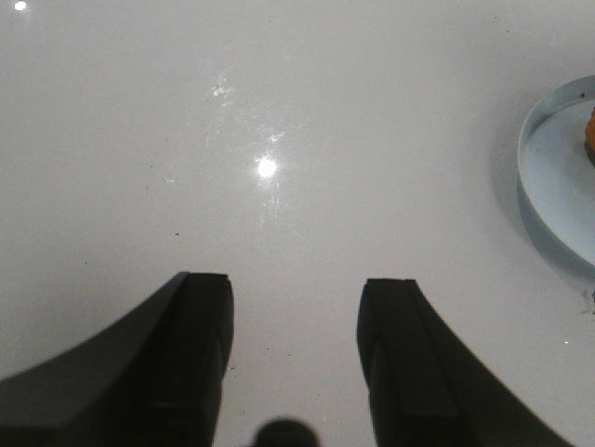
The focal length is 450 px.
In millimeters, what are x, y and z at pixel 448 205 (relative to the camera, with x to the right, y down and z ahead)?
(119, 2, 362)

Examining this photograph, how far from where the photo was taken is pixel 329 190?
37.3 centimetres

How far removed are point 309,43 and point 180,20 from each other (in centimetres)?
13.5

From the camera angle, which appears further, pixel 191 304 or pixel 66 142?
pixel 66 142

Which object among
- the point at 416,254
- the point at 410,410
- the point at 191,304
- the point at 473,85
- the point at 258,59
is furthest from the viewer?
the point at 258,59

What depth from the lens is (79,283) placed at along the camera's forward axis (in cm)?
35.2

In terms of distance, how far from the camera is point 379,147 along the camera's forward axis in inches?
15.28

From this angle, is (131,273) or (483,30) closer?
(131,273)

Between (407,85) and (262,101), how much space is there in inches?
5.21

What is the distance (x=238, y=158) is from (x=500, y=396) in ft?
1.100

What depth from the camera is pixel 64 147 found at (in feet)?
1.336

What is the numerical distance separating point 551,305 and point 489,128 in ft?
0.494

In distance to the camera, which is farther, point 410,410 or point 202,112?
point 202,112

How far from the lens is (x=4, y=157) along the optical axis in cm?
40.7

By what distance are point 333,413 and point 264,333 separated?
0.230 feet

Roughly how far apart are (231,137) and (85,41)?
196 millimetres

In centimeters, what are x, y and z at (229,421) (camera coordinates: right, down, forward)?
(-4.6, 14.5, 30.5)

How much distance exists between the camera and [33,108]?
1.407ft

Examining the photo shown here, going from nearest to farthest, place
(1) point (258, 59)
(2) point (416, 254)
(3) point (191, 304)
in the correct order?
(3) point (191, 304), (2) point (416, 254), (1) point (258, 59)

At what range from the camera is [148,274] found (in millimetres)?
352

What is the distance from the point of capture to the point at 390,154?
385mm

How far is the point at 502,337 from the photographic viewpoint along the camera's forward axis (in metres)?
0.318

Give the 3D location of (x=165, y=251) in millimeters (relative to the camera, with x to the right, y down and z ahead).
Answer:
(-104, 38, 359)
